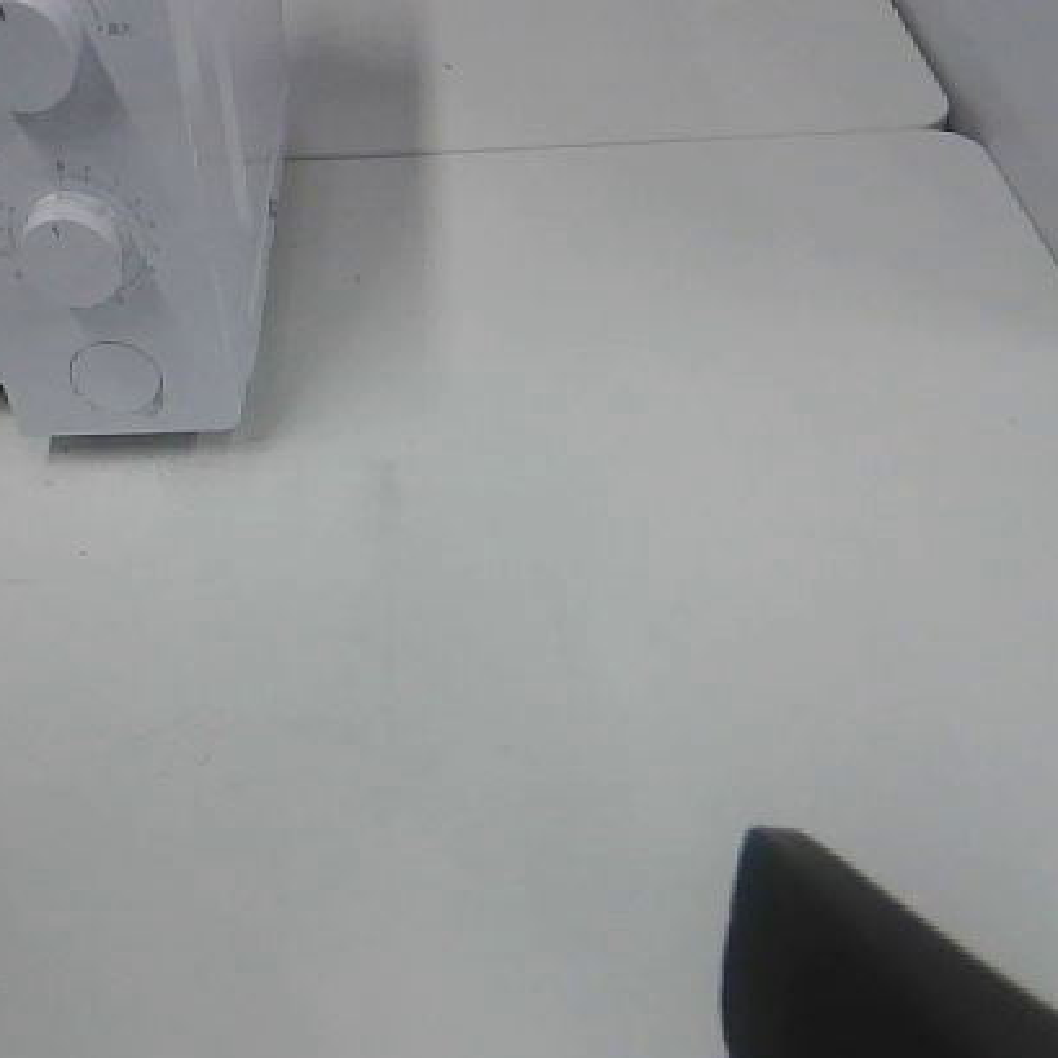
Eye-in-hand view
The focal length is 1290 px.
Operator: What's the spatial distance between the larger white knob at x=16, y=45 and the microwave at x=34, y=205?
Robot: Roughly 6.4 centimeters
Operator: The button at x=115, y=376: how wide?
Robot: Roughly 3.4 centimeters
